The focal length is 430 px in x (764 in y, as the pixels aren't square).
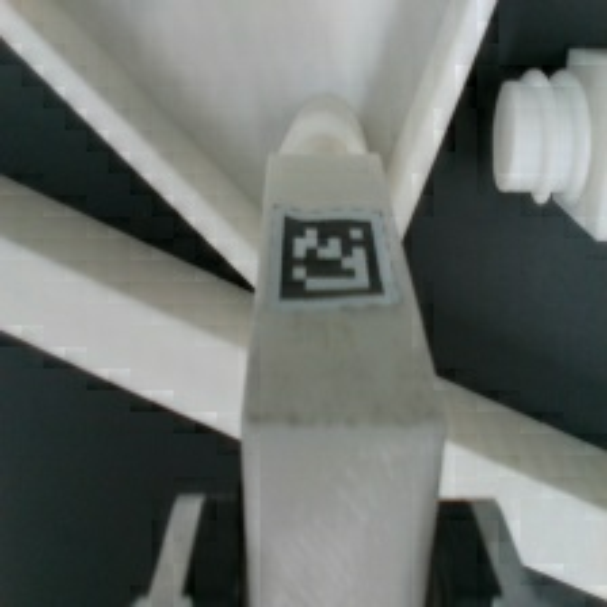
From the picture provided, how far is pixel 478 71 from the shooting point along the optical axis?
153 mm

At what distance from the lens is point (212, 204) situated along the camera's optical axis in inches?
5.64

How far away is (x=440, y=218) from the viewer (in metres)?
0.164

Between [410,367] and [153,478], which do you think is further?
[153,478]

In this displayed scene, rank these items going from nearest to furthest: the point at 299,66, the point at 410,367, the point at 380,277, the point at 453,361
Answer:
the point at 410,367 → the point at 380,277 → the point at 299,66 → the point at 453,361

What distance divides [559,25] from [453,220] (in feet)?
0.164

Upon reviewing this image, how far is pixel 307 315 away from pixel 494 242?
121mm

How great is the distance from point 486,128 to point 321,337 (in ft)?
0.386

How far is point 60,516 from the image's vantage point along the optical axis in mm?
209

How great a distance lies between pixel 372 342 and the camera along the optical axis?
64mm

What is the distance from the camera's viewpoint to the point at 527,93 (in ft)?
0.439

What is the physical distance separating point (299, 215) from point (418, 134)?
5.6 cm

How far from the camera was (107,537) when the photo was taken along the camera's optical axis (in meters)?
0.210

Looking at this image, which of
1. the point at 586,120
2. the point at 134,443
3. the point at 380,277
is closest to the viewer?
the point at 380,277

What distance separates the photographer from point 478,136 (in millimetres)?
157

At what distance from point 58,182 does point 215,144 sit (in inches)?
2.69

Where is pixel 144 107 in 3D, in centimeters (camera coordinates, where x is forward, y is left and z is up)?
(15.3, 5.8, 3.8)

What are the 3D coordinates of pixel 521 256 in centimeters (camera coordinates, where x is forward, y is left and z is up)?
(16.4, -8.2, 0.9)

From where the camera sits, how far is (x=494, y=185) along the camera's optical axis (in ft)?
0.525

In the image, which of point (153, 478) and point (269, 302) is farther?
point (153, 478)

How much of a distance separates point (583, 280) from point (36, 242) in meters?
0.202

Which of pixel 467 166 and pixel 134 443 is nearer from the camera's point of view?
pixel 467 166

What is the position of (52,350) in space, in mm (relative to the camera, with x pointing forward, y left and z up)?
(155, 92, -11)
